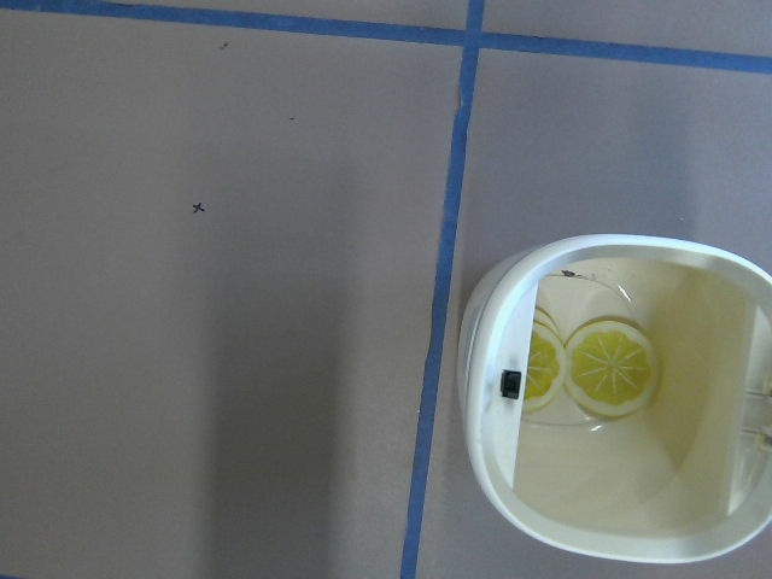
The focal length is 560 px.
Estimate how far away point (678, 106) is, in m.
0.350
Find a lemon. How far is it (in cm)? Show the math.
Location: (612, 376)
Edges: (612, 321), (612, 416)
Apparent size = 416 - 321 = 95 px
Physical size ≈ 6.1 cm
Depth = focal length · physical size / apparent size = 560 · 6.1 / 95 = 36.0 cm
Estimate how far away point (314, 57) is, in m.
0.361
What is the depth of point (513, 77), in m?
0.355
